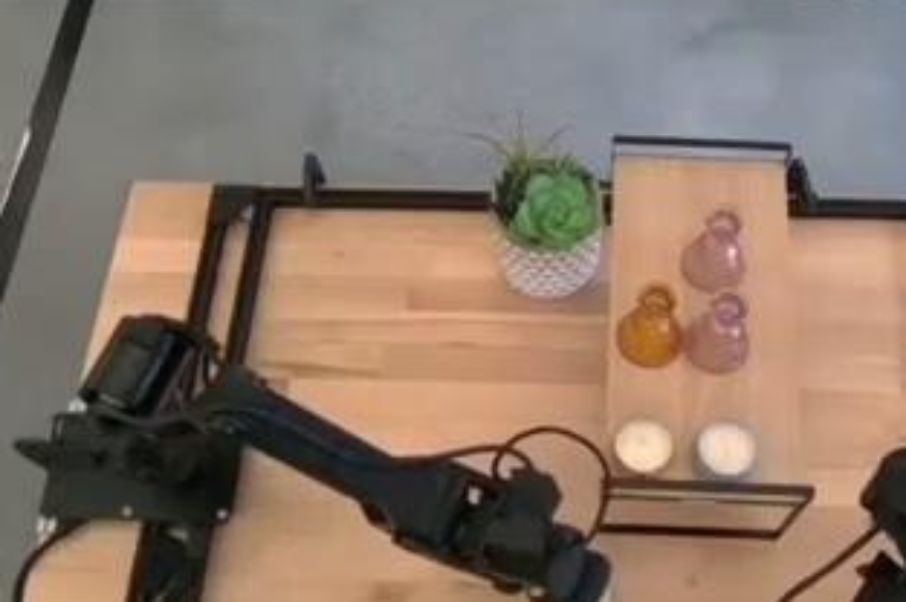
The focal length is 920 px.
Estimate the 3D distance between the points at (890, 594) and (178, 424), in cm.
53.9
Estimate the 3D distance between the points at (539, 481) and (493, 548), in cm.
13.2
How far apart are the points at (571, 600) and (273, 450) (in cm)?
31.7
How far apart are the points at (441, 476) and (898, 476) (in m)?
0.360
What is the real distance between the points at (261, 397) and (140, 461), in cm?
29.2
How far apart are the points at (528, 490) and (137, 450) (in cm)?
37.7
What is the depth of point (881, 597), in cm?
68.4
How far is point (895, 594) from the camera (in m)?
0.686
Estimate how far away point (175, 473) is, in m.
0.900
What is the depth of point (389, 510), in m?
0.732
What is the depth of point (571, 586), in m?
0.858
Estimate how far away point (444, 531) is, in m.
0.753
